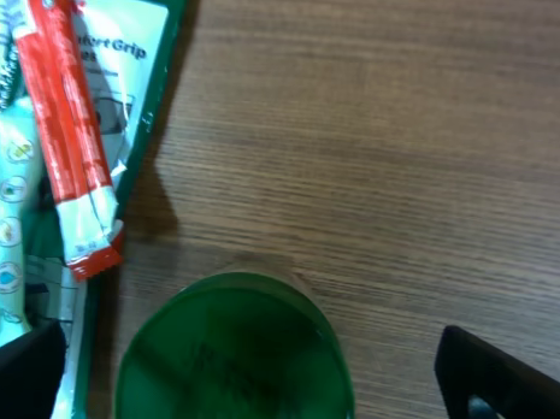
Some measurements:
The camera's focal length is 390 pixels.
the green-lidded cup sideways correction: left: 0.4 cm
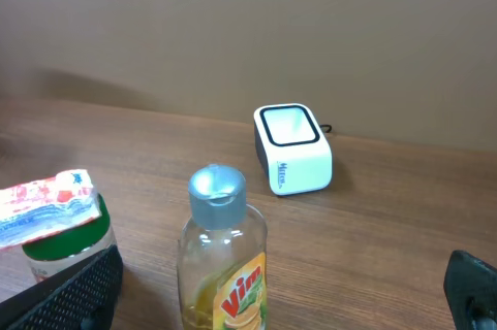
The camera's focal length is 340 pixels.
the bottle located at (221, 256) sideways correction: left: 3.5 cm
